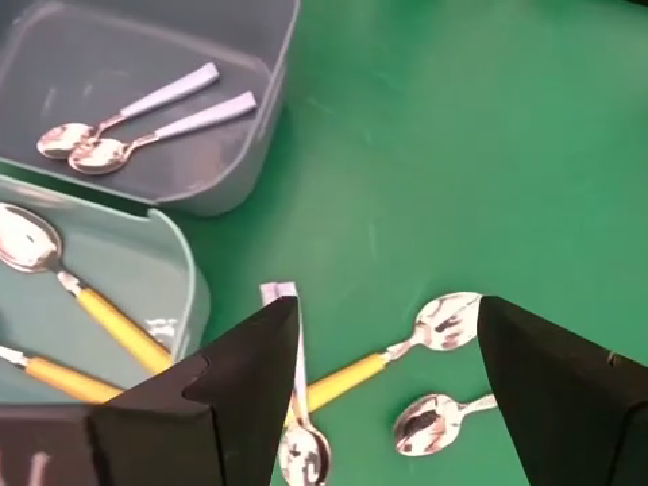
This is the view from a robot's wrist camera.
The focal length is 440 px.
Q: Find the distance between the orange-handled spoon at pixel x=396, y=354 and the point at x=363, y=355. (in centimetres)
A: 2.6cm.
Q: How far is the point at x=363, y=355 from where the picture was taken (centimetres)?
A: 34.9cm.
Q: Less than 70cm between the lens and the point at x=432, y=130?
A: Yes.
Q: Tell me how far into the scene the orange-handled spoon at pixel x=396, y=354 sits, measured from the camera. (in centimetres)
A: 34.3cm.
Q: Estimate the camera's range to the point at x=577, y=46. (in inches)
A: 16.0in.
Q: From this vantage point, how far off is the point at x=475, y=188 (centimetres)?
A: 37.7cm.
